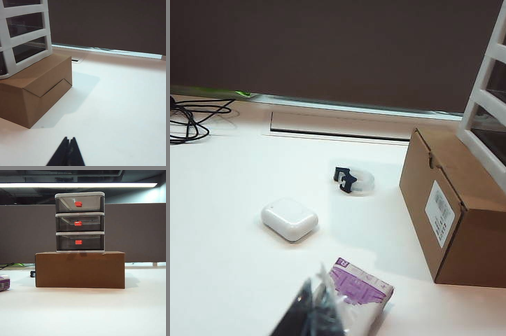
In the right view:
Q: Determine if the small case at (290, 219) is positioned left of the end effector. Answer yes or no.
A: yes
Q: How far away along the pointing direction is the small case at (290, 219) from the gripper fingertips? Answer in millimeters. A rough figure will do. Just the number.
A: 192
